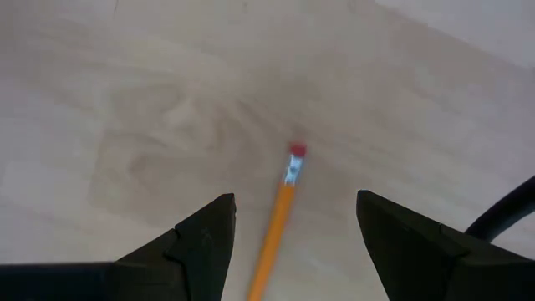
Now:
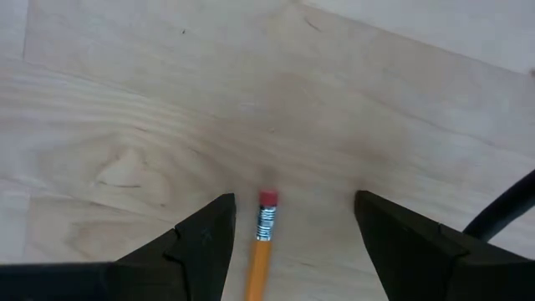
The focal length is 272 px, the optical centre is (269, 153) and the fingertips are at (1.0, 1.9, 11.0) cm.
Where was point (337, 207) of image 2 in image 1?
[353, 165]
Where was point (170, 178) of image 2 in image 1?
[219, 125]
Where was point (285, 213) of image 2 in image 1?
[310, 164]
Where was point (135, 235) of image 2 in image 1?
[185, 169]
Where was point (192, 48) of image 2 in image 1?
[250, 20]
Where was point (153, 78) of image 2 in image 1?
[215, 41]
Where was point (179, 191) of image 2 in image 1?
[224, 135]
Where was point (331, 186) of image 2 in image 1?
[350, 147]
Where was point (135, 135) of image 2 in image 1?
[194, 86]
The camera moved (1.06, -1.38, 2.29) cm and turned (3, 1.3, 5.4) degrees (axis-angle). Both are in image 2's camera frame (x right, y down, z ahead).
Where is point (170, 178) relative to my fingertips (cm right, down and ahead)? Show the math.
Match in image 1: (219, 125)
Lens distortion: small
Without the rotation = (219, 125) rotated by (-3, -1.3, -5.4) degrees = (211, 144)
Parallax in x = 211 - 170 = 41 px
Pixels from centre = 211 - 269 = -58 px
Depth = (focal length * move right - pixels from centre * move ahead) / parallax = (272 * 1.06 - (-58) * 2.29) / 41 = (288.32 - (-132.82)) / 41 = 421.14 / 41 = 10.3 cm
Right of the camera = (x - centre x) * depth / focal length = (170 - 269) * 10.3 / 272 = -3.7 cm
Down from the camera = (y - centre y) * depth / focal length = (178 - 153) * 10.3 / 272 = 0.9 cm
Offset = (right, down, depth) - fingertips = (-3.7, 0.9, 10.3) - (1.0, 1.9, 11.0) = (-4.7, -1.0, -0.7) cm
Would the fingertips close on that exact spot? maybe
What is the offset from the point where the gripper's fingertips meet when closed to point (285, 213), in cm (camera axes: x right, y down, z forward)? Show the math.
Match in image 1: (310, 164)
Lens distortion: small
Without the rotation = (310, 164) rotated by (-3, -1.3, -5.4) degrees = (305, 175)
Parallax in y = 175 - 213 = -38 px
Pixels from centre = 175 - 153 = 22 px
Depth = (focal length * move down - pixels from centre * move ahead) / parallax = (272 * (-1.38) - 22 * 2.29) / (-38) = (-375.36 - 50.38) / (-38) = -425.74 / (-38) = 11.2 cm
Right of the camera = (x - centre x) * depth / focal length = (285 - 269) * 11.2 / 272 = 0.7 cm
Down from the camera = (y - centre y) * depth / focal length = (213 - 153) * 11.2 / 272 = 2.5 cm
Offset = (right, down, depth) - fingertips = (0.7, 2.5, 11.2) - (1.0, 1.9, 11.0) = (-0.3, 0.6, 0.2) cm
Would the fingertips close on that exact spot? yes
